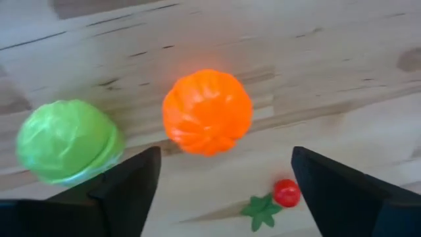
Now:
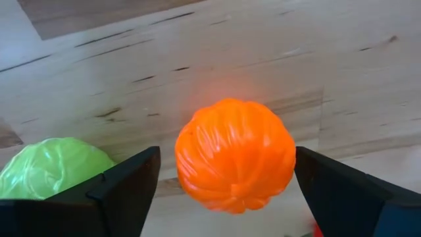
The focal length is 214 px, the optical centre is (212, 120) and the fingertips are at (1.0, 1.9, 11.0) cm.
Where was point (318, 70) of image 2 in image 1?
[268, 51]
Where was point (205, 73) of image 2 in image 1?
[186, 50]
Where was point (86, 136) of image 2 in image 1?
[88, 102]
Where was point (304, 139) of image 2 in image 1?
[263, 107]
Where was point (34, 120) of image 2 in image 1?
[43, 88]
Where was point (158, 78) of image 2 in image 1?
[149, 53]
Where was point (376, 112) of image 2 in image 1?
[312, 85]
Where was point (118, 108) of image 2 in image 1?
[115, 79]
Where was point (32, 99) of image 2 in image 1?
[44, 69]
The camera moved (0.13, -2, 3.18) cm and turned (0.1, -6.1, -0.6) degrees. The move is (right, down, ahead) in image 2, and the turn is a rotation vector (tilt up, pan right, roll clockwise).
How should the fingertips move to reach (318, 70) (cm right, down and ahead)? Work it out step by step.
Same point in image 1: (268, 51)
Lens distortion: small
Without the rotation = (268, 51) rotated by (-0.1, 6.1, 0.6) degrees = (294, 50)
Parallax in x = 294 − 318 = -24 px
Pixels from centre = 294 − 212 = 82 px
Depth = (focal length × move right − pixels from centre × move ahead) / parallax = (214 × 0.13 − 82 × 3.18) / (-24) = (27.82 − 260.76) / (-24) = -232.94 / (-24) = 9.7 cm
Right of the camera = (x − centre x) × depth / focal length = (318 − 212) × 9.7 / 214 = 4.8 cm
Down from the camera = (y − centre y) × depth / focal length = (70 − 120) × 9.7 / 214 = -2.3 cm
Offset = (right, down, depth) − fingertips = (4.8, -2.3, 9.7) − (1.0, 1.9, 11.0) = (3.8, -4.2, -1.3) cm
Between the fingers? no
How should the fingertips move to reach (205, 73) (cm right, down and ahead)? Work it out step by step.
Same point in image 1: (186, 50)
Lens distortion: small
Without the rotation = (186, 50) rotated by (-0.1, 6.1, 0.6) degrees = (210, 51)
Parallax in y = 51 − 73 = -22 px
Pixels from centre = 51 − 120 = -69 px
Depth = (focal length × move down − pixels from centre × move ahead) / parallax = (214 × (-2) − (-69) × 3.18) / (-22) = (-428 − (-219.42)) / (-22) = -208.58 / (-22) = 9.5 cm
Right of the camera = (x − centre x) × depth / focal length = (205 − 212) × 9.5 / 214 = -0.3 cm
Down from the camera = (y − centre y) × depth / focal length = (73 − 120) × 9.5 / 214 = -2.1 cm
Offset = (right, down, depth) − fingertips = (-0.3, -2.1, 9.5) − (1.0, 1.9, 11.0) = (-1.3, -4.0, -1.5) cm
Between the fingers? no
